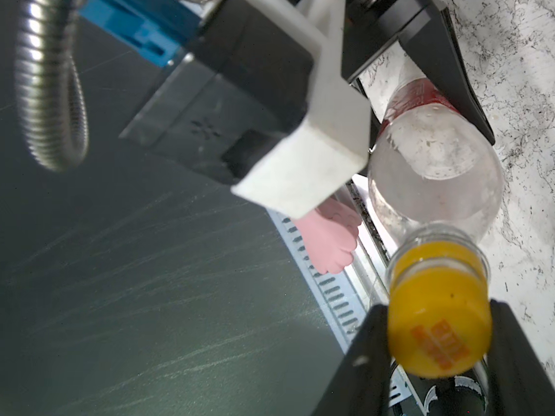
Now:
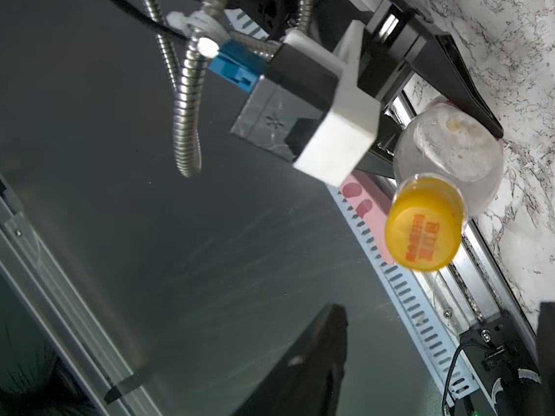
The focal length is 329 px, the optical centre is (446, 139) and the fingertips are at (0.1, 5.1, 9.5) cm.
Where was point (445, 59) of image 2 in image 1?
[448, 45]
